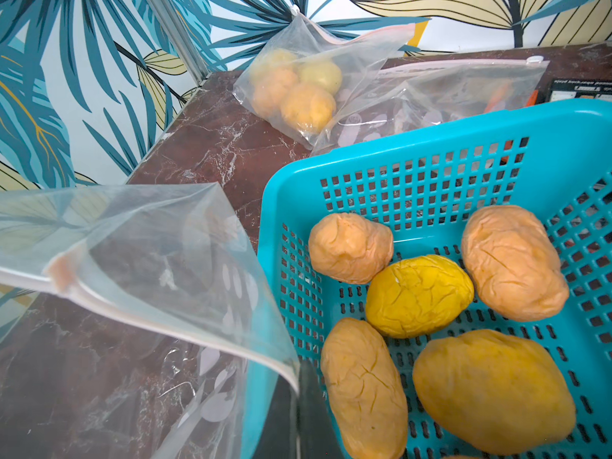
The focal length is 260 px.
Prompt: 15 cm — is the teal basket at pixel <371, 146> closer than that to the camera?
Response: nope

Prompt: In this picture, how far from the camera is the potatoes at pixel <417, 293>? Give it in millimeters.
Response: 208 mm

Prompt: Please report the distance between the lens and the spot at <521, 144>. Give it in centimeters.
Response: 21.4 cm

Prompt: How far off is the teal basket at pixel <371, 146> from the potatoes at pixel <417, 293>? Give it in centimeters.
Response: 11.9 cm

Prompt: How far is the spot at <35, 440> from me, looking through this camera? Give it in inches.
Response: 11.1 in

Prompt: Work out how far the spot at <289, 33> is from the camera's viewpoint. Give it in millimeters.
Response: 450 mm

